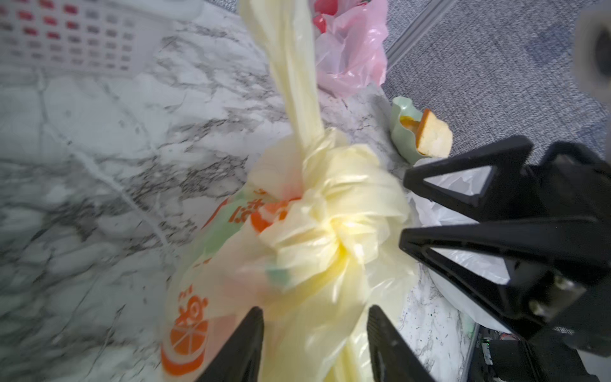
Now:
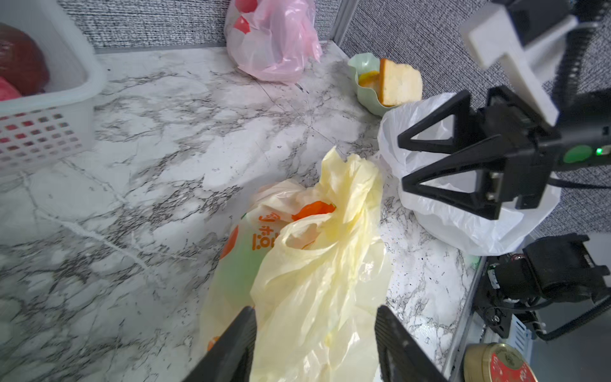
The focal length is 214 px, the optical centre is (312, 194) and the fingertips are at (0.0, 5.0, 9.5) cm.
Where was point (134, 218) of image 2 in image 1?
[163, 177]
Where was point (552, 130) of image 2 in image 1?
out of view
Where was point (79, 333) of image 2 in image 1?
[59, 310]
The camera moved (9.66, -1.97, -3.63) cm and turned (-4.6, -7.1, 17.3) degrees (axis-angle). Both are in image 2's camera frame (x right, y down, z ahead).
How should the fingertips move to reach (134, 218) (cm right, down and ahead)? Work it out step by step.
Match in image 1: (163, 177)
Lens distortion: small
With the camera's turn undone = (163, 177) rotated by (4.6, 7.1, -17.3) degrees = (198, 200)
Shift in x = 198 - 134 = 64 px
Pixels from centre = 198 - 312 = -114 px
Depth = (focal length * move right - pixels from centre * move ahead) / shift = (214 * 9.66 - (-114) * (-3.63)) / 64 = (2067.24 - 413.82) / 64 = 1653.42 / 64 = 25.8 cm
Right of the camera: about -21.6 cm
Down from the camera: about 2.7 cm
Offset = (right, down, depth) - fingertips = (-21.6, 2.7, 25.8) - (0.0, 5.0, 9.5) = (-21.6, -2.3, 16.3) cm
Between the fingers? no
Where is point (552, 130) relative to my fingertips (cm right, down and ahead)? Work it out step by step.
Match in image 1: out of view, so can't triangulate
Estimated depth: about 14.9 cm
Right of the camera: about 16.8 cm
Down from the camera: about -4.2 cm
Offset = (right, down, depth) - fingertips = (16.8, -4.2, 14.9) - (0.0, 5.0, 9.5) = (16.8, -9.2, 5.4) cm
Between the fingers? no
